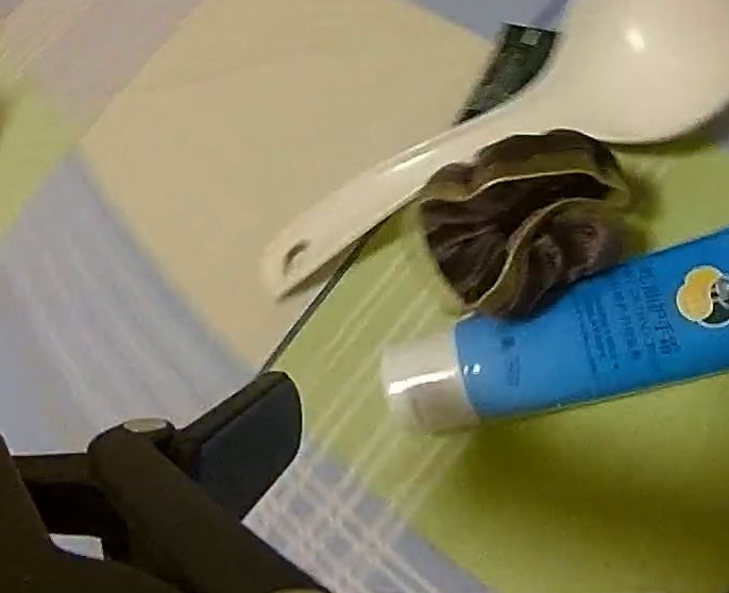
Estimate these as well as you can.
### Give me the range from the camera to the point at column 455, row 219.
A) 13.7 cm
B) 20.4 cm
C) 9.2 cm
B) 20.4 cm

### Of the white spoon at column 654, row 45 and the point at column 400, row 125, which sits deeper in the scene?
A) the point at column 400, row 125
B) the white spoon at column 654, row 45
A) the point at column 400, row 125

### Work out how far the white cap at column 425, row 383 is from the camera's viewpoint.
A) 7.1 cm
B) 4.2 cm
C) 20.7 cm
D) 12.1 cm
C) 20.7 cm

### How far does the camera sit from the dark scrunchie at column 527, row 226?
A) 19.4 cm
B) 9.4 cm
C) 40.1 cm
A) 19.4 cm

### I'd like the distance from the camera to the dark green sachet at column 509, row 62.
A) 26.3 cm
B) 42.1 cm
A) 26.3 cm

### what is distance between the dark scrunchie at column 527, row 226 and the point at column 551, row 90
A) 4.2 cm
B) 6.5 cm
B) 6.5 cm

